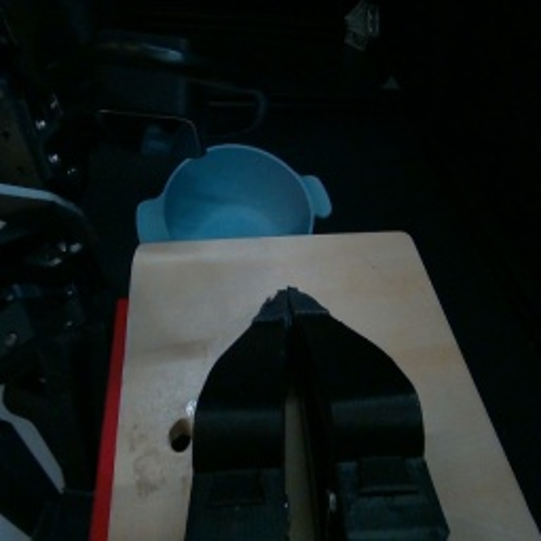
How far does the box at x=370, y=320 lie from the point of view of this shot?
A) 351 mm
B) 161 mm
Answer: B)
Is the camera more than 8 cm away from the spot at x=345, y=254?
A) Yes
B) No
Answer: A)
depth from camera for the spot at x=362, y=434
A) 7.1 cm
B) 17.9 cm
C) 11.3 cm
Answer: A)
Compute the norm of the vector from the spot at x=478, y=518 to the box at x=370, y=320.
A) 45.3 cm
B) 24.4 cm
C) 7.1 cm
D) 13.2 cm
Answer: C)
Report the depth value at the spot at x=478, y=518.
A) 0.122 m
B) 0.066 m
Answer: A)
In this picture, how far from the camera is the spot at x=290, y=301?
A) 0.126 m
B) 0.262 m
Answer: A)
